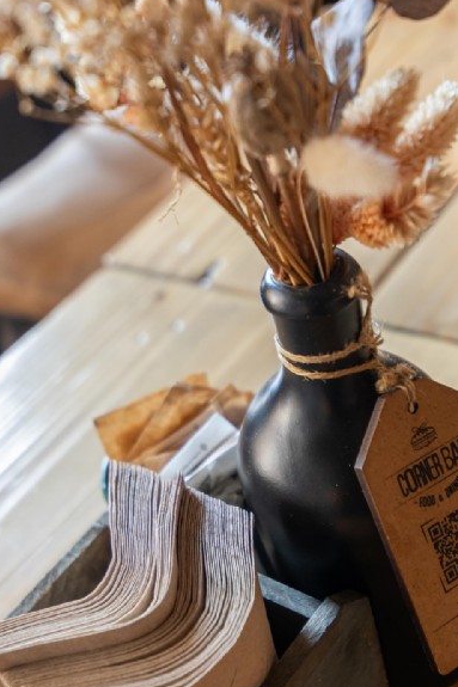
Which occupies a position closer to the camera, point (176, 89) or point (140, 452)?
point (176, 89)

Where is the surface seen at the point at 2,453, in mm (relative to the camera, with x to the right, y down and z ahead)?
(-214, 105, 1023)

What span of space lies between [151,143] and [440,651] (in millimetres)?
346

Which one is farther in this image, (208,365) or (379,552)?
(208,365)

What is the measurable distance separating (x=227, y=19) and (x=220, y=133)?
7 cm

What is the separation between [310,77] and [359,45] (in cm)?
7

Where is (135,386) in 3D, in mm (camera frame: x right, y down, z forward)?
(-92, 43, 1065)

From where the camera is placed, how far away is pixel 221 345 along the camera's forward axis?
3.53 feet

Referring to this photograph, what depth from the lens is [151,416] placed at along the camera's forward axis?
0.79 m

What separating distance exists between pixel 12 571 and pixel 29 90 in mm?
468

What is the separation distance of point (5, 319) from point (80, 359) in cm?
177

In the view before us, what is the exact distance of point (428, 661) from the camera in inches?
26.5

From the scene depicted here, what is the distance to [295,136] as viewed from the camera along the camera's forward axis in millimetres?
486

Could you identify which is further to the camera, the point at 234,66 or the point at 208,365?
the point at 208,365

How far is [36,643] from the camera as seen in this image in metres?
0.56

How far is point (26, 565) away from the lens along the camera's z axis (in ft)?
2.95

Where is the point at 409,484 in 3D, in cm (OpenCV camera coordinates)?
(10, 8, 60)

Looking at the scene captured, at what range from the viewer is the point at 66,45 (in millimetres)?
524

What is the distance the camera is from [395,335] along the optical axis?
103 cm

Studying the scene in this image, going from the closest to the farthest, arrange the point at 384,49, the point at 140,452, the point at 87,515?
1. the point at 140,452
2. the point at 87,515
3. the point at 384,49

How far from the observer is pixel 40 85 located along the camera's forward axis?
53 cm

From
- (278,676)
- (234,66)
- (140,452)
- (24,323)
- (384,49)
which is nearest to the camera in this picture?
(234,66)

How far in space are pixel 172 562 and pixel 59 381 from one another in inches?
20.8
